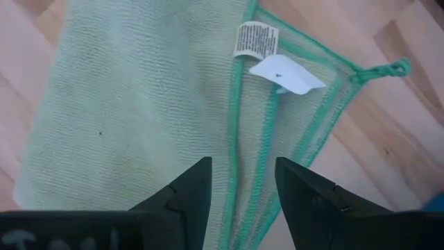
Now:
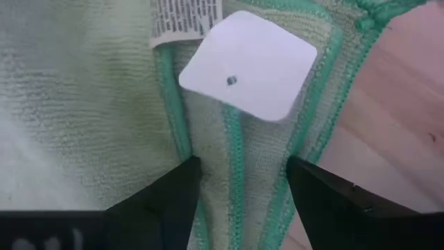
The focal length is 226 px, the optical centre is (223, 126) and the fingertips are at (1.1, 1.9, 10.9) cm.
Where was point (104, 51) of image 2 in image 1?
[201, 54]
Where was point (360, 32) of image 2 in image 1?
[351, 83]
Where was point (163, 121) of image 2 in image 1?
[224, 103]
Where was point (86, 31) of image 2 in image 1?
[193, 42]
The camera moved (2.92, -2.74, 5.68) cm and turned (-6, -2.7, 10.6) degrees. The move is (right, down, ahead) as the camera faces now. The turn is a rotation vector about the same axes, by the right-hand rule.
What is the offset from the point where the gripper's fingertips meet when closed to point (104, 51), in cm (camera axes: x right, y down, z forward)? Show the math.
Match in image 1: (201, 54)
Lens distortion: small
Without the rotation = (201, 54) rotated by (6, 2.7, -10.6) degrees = (195, 32)
Disparity in x = 195 - 104 = 91 px
Pixels from centre = 195 - 223 = -28 px
Depth = (focal length · move right - pixels from centre · move ahead) / disparity = (226 · 2.92 - (-28) · 5.68) / 91 = (659.92 - (-159.04)) / 91 = 818.96 / 91 = 9.0 cm
Right of the camera = (x - centre x) · depth / focal length = (104 - 223) · 9.0 / 226 = -4.7 cm
Down from the camera = (y - centre y) · depth / focal length = (51 - 126) · 9.0 / 226 = -3.0 cm
From the fingertips = (right, down, depth) - fingertips = (-4.7, -3.0, 9.0) - (1.1, 1.9, 10.9) = (-5.8, -4.9, -1.9) cm
Between the fingers? no
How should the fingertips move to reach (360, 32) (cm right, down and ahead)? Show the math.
Match in image 1: (351, 83)
Lens distortion: small
Without the rotation = (351, 83) rotated by (6, 2.7, -10.6) degrees = (357, 31)
Disparity in x = 357 - 360 = -3 px, too small to triangulate
Depth ≈ 9.6 cm
Right of the camera = (x - centre x) · depth / focal length = (360 - 223) · 9.6 / 226 = 5.8 cm
Down from the camera = (y - centre y) · depth / focal length = (32 - 126) · 9.6 / 226 = -4.0 cm
From the fingertips = (right, down, depth) - fingertips = (5.8, -4.0, 9.6) - (1.1, 1.9, 10.9) = (4.7, -5.9, -1.3) cm
Between the fingers? no
